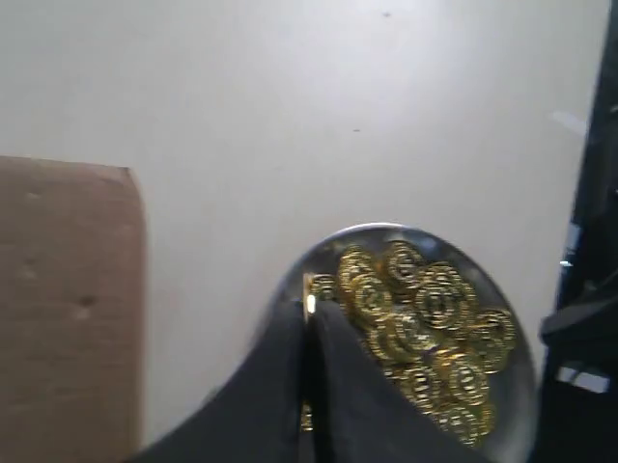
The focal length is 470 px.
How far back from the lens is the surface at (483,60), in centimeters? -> about 47.2 cm
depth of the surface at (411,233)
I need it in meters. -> about 0.363 m
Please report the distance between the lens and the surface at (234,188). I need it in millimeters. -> about 346 mm
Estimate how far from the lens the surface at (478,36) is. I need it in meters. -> about 0.482 m
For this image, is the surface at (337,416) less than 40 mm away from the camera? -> nope
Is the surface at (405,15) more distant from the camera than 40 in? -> nope
